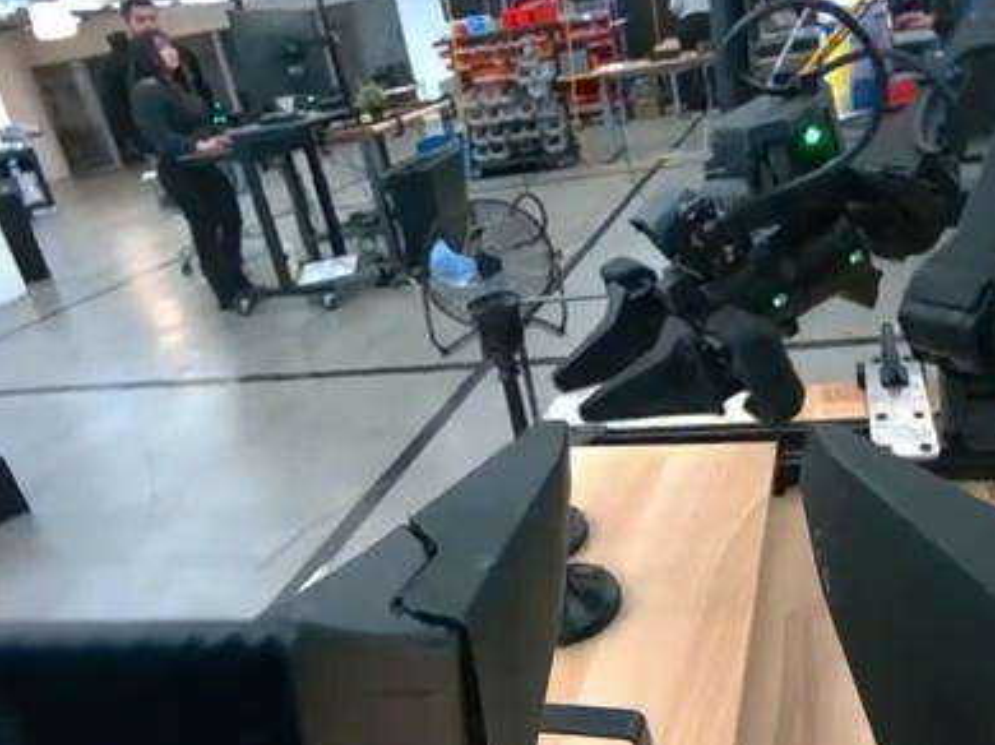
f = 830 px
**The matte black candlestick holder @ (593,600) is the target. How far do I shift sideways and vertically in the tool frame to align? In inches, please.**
The alignment correction needed for the matte black candlestick holder @ (593,600) in the gripper frame is 1.0 in to the left and 11.0 in down.

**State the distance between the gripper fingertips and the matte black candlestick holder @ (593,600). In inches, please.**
From the fingertips, the distance to the matte black candlestick holder @ (593,600) comes to 16.6 in.

